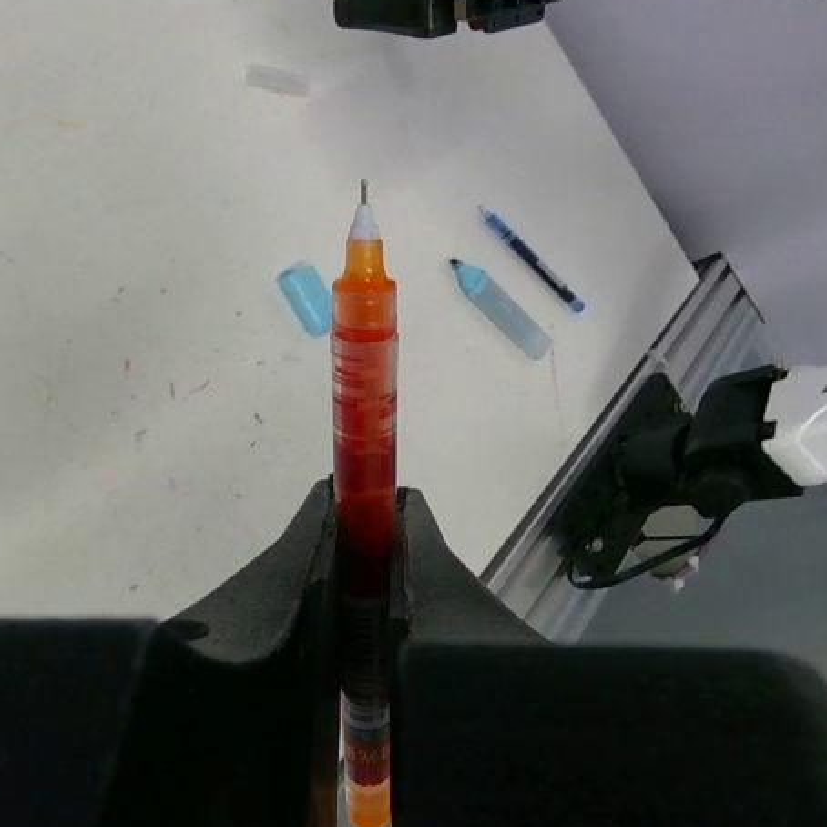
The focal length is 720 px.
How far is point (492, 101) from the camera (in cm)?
58.1
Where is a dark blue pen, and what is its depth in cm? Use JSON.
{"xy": [494, 221], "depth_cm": 55.2}
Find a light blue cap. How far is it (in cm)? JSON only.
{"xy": [301, 283], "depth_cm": 43.6}
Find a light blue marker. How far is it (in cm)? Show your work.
Position in the image: (483, 292)
Edges: (451, 259), (545, 353)
Span in the image = √((545 − 451)² + (353 − 259)²) = 133 px
Physical span ≈ 10.4 cm
Distance from the camera = focal length × physical span ÷ span in the image = 720 × 10.4 ÷ 133 = 56.3 cm
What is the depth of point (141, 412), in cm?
38.2
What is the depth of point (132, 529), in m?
0.370
